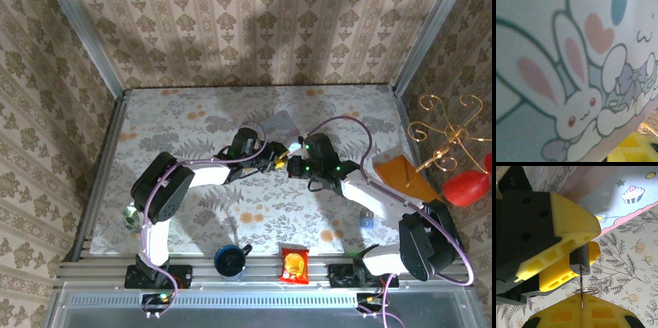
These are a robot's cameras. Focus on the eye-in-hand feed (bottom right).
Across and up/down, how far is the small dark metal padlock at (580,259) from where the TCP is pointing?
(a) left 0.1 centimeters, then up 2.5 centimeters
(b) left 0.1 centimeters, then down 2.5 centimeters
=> a
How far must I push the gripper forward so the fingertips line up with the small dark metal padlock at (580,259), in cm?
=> 1.3 centimeters
